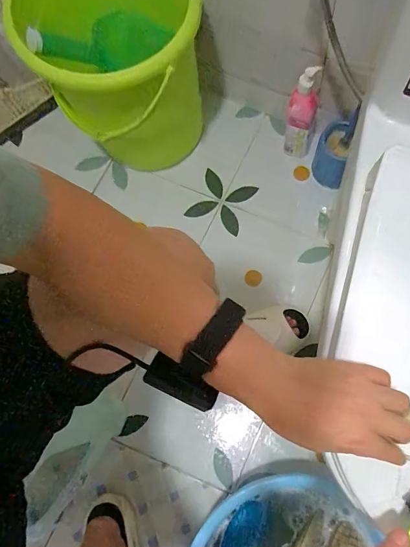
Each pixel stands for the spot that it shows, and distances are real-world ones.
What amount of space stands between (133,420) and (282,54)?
0.828 metres

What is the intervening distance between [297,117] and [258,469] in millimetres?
763

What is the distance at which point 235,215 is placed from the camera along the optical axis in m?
0.912

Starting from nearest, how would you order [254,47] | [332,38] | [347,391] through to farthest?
1. [347,391]
2. [332,38]
3. [254,47]

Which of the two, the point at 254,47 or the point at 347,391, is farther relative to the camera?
the point at 254,47

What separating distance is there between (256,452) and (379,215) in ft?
1.726

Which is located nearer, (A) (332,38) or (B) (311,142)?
(A) (332,38)

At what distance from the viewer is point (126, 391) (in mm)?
756

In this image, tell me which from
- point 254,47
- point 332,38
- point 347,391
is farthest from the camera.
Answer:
point 254,47

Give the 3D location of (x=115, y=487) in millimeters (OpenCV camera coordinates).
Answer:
(-167, 430, 695)

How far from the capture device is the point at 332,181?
874mm

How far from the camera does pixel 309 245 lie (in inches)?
32.88

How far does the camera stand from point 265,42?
32.77 inches

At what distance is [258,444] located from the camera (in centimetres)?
70.1

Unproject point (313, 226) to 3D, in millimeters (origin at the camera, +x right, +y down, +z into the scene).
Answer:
(267, -98, 838)

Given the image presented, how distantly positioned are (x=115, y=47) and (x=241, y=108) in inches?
11.19

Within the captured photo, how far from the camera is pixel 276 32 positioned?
797 millimetres

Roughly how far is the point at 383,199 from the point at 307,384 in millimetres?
268

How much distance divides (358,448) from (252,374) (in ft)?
0.358

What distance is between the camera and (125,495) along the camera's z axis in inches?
27.11

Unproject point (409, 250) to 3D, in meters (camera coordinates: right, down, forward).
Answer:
(0.280, -0.026, 0.456)

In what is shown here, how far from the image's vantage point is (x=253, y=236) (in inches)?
34.99

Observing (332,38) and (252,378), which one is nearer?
(252,378)
